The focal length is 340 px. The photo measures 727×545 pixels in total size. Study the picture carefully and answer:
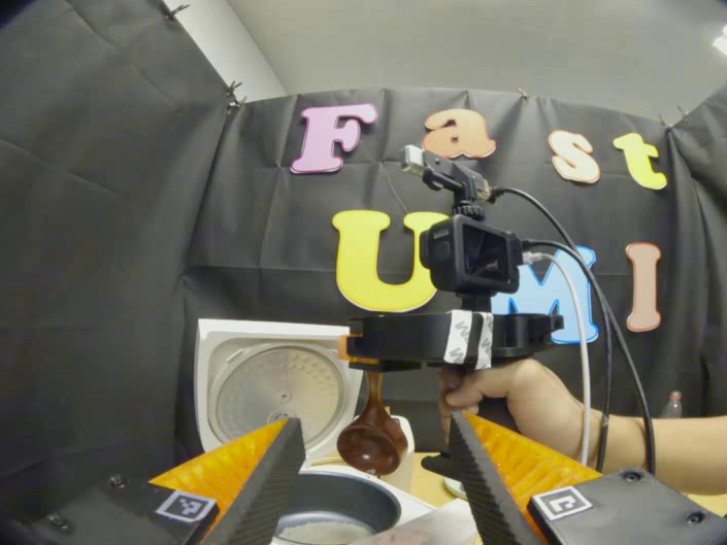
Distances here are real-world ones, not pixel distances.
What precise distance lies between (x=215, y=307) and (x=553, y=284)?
3.408ft

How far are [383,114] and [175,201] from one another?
0.821m

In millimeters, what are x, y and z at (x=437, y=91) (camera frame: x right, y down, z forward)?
(294, -835, 1121)

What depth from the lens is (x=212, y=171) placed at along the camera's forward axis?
3.687 feet

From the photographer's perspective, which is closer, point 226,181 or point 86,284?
point 86,284

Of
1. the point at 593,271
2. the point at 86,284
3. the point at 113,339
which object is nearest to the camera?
the point at 86,284

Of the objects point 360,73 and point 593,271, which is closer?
point 593,271

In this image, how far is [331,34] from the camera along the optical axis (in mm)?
1763

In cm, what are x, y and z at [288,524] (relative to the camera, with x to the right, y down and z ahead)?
(-12.5, 45.8, 36.8)

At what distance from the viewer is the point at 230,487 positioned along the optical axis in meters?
0.080

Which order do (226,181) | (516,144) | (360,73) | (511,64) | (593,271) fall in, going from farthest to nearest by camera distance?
(360,73)
(511,64)
(226,181)
(516,144)
(593,271)

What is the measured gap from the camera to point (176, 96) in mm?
837

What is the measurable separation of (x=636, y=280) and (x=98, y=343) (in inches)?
61.25

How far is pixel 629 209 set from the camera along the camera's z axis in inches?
32.91

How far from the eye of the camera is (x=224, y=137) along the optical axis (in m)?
1.168

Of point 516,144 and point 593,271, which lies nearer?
point 593,271

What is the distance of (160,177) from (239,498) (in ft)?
3.489

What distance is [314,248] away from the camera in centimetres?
99.6

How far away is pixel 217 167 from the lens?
44.32 inches

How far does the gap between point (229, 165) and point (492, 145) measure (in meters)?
0.962

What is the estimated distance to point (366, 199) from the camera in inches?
40.38

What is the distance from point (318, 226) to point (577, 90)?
2.494m

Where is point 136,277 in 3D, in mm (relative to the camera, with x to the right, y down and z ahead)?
(-644, 12, 776)
